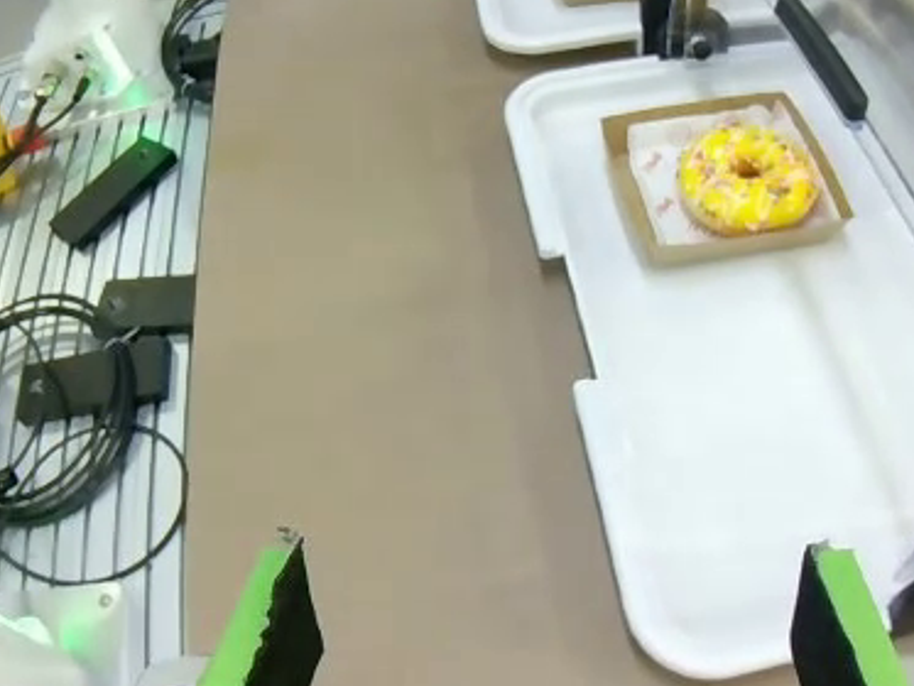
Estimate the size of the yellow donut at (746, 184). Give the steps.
Physical size ≈ 9.3 cm
Edges: (679, 180), (817, 180)
Size in pixels = 817 - 679 = 138 px
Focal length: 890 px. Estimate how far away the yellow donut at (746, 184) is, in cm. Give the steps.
Distance = focal length · physical size / size in pixels = 890 · 9.3 / 138 = 60.0 cm
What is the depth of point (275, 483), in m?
0.513
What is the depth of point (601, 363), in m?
0.527
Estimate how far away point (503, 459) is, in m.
0.510
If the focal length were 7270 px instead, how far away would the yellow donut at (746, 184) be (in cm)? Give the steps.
Distance = focal length · physical size / size in pixels = 7270 · 9.3 / 138 = 489.9 cm
